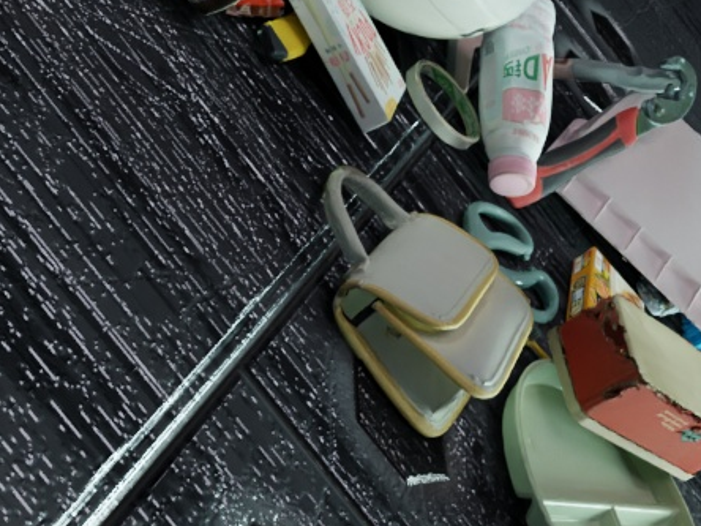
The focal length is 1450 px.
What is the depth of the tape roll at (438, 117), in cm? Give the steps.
Endpoints: (413, 65), (473, 145)
Actual span ≈ 8.7 cm
Span in the image = √((473 - 413)² + (145 - 65)²) = 100 px
Depth = focal length × actual span / span in the image = 1450 × 8.7 / 100 = 126.1 cm
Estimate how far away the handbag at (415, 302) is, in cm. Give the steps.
Endpoints: (328, 175), (496, 396)
Actual span ≈ 18.7 cm
Span in the image = √((496 - 328)² + (396 - 175)²) = 278 px
Depth = focal length × actual span / span in the image = 1450 × 18.7 / 278 = 97.5 cm
